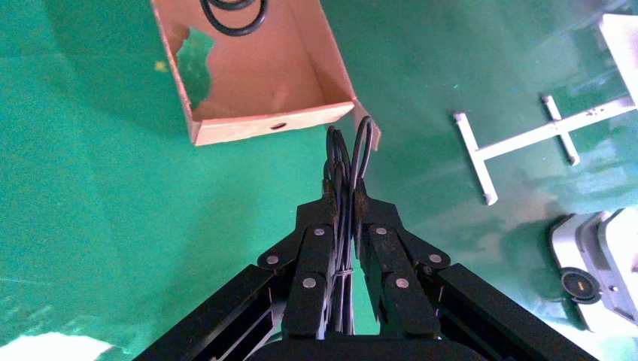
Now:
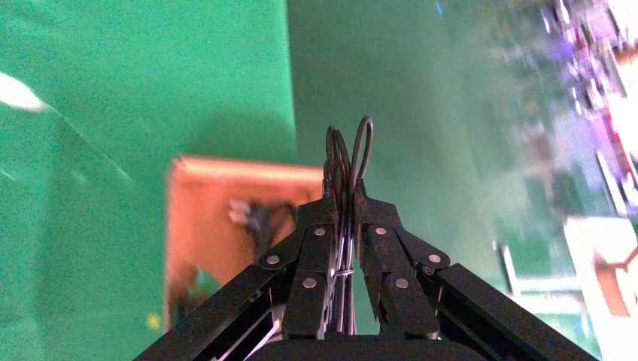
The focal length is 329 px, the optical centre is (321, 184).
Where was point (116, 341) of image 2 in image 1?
[146, 78]
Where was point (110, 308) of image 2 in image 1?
[134, 55]
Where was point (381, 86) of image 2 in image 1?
out of view
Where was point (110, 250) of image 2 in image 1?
[120, 13]
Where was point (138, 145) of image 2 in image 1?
out of view
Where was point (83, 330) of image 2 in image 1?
[117, 68]
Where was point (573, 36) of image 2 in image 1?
out of view
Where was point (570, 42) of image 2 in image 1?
out of view
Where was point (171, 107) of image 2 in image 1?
out of view
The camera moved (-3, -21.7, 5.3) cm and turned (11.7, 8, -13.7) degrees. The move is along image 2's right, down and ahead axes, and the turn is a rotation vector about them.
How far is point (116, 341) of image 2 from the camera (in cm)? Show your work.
In image 1: (146, 78)
Lens distortion: small
With the camera's turn undone = (146, 78) rotated by (-11.7, -8, 13.7) degrees = (119, 98)
Parallax in y = 98 - 341 = -243 px
Pixels from centre = 98 - 184 = -86 px
Depth = (focal length × move down - pixels from centre × move ahead) / parallax = (329 × (-21.7) - (-86) × 5.3) / (-243) = (-7139.3 - (-455.8)) / (-243) = -6683.5 / (-243) = 27.5 cm
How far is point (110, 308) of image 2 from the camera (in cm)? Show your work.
In image 1: (134, 55)
Lens distortion: small
With the camera's turn undone = (134, 55) rotated by (-11.7, -8, 13.7) degrees = (115, 74)
Parallax in y = 74 - 308 = -234 px
Pixels from centre = 74 - 184 = -110 px
Depth = (focal length × move down - pixels from centre × move ahead) / parallax = (329 × (-21.7) - (-110) × 5.3) / (-234) = (-7139.3 - (-583)) / (-234) = -6556.3 / (-234) = 28.0 cm
